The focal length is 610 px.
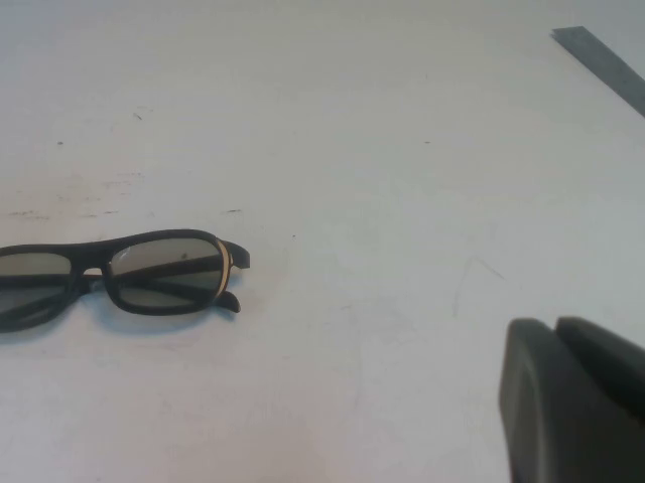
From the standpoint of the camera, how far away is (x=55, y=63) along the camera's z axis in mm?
612

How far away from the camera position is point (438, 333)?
322 mm

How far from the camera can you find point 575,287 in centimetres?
34.4

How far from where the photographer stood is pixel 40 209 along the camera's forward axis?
42.4 centimetres

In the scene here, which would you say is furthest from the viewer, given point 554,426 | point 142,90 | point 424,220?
point 142,90

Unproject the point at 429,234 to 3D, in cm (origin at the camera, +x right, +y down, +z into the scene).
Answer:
(6.9, -1.2, 38.5)

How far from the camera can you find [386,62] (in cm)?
58.5

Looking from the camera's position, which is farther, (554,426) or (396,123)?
(396,123)

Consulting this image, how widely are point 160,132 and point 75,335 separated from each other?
0.22 meters

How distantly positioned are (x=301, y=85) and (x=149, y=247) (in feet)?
0.89

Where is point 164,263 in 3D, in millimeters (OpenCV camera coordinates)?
(-86, 5, 340)

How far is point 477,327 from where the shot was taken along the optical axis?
325mm

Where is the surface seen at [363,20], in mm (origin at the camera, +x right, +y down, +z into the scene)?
(46, -255, 670)

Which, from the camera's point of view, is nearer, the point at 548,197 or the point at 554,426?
the point at 554,426

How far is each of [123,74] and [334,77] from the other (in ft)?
0.66

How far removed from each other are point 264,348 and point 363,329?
54 millimetres

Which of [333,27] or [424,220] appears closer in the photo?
[424,220]

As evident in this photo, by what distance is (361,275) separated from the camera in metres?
0.36

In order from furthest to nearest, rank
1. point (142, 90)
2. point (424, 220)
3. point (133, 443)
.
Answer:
point (142, 90)
point (424, 220)
point (133, 443)

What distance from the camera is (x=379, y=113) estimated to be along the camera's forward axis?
509 mm

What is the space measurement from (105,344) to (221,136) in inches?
8.69

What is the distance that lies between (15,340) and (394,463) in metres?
0.21

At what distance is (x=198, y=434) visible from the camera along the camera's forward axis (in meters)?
0.28
